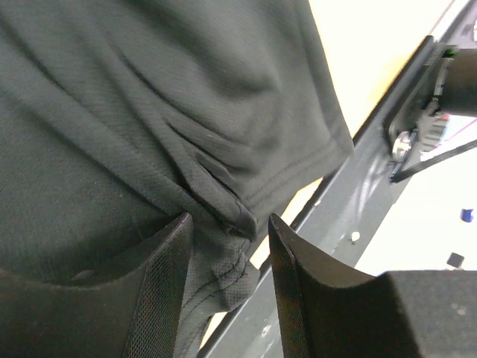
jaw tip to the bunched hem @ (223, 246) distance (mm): 19
